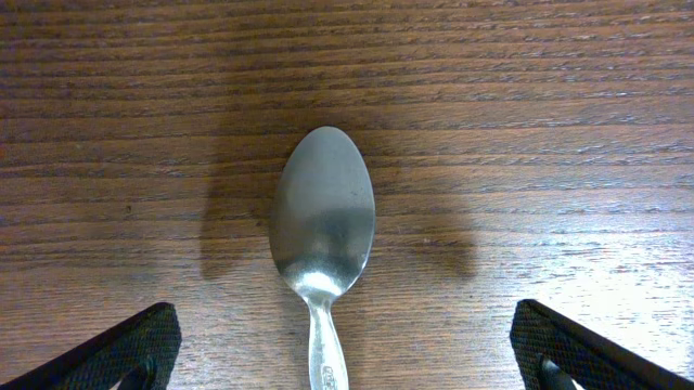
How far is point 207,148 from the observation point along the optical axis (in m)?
0.097

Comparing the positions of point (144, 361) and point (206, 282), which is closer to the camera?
point (144, 361)

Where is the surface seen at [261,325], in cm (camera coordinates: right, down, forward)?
(-2.8, 4.2, 11.3)

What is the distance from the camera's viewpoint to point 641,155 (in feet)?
0.323

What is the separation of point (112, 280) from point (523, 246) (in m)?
0.127

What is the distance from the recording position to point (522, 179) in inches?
3.94

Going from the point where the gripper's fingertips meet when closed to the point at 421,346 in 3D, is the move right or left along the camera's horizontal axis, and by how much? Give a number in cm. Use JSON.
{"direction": "right", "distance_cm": 2.5}

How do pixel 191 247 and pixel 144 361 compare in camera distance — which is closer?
pixel 144 361

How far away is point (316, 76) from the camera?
0.092 m

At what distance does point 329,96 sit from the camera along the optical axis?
0.093m

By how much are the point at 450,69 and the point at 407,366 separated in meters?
0.095

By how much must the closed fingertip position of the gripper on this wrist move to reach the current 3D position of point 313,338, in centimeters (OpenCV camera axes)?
(-0.9, 0.7, 0.4)

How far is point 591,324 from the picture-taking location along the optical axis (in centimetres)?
11.4

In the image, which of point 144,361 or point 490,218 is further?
point 490,218

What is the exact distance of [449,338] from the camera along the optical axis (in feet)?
0.378

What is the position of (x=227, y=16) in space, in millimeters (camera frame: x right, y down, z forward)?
(-31, -45, 88)

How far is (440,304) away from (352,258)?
3.9 centimetres

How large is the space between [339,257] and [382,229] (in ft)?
0.065

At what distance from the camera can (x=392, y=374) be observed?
0.393ft

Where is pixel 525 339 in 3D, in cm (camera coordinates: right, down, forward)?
(4.5, 3.7, 8.9)

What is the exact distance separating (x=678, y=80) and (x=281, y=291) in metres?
0.127

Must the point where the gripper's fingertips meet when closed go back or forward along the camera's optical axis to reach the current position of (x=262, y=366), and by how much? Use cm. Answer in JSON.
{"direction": "forward", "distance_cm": 2.3}

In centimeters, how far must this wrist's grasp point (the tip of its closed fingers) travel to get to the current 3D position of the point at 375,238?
2.5

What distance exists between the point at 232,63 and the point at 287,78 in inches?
0.58

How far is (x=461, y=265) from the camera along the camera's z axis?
0.108 meters
